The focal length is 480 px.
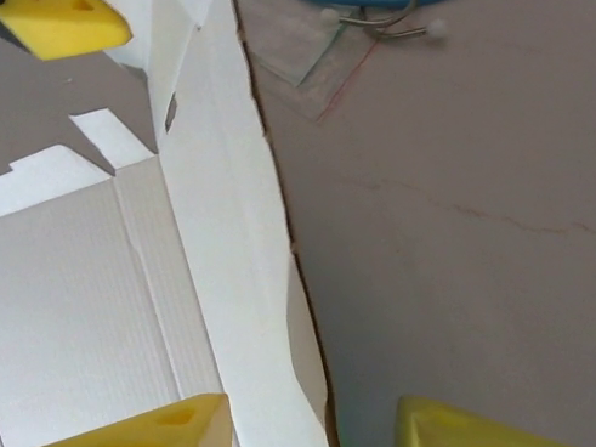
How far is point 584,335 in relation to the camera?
244mm

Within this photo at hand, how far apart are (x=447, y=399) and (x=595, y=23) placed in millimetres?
249

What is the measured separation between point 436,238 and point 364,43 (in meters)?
0.15

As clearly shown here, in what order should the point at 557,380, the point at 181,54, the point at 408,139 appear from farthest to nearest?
the point at 408,139 → the point at 557,380 → the point at 181,54

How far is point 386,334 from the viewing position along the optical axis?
26.8 cm

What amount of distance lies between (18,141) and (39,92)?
4.4 centimetres

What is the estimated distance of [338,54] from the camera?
1.102 ft

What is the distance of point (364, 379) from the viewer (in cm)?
26.3

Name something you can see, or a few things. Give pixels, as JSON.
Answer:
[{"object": "paper box", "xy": [250, 320]}, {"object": "clear packet", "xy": [299, 40]}]

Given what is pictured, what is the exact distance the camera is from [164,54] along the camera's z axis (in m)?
0.14

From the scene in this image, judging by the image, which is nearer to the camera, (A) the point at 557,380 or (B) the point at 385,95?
(A) the point at 557,380

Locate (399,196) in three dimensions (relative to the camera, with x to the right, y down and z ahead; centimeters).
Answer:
(6.3, -1.6, 29.3)

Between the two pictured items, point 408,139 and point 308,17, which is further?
point 308,17

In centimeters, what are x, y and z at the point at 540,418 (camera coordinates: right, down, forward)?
(12.5, 10.0, 23.7)

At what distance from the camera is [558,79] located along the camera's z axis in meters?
0.29

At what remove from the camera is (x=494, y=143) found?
0.29 m

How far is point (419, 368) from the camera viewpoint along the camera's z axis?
25.8 cm

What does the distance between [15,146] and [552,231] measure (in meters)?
0.39
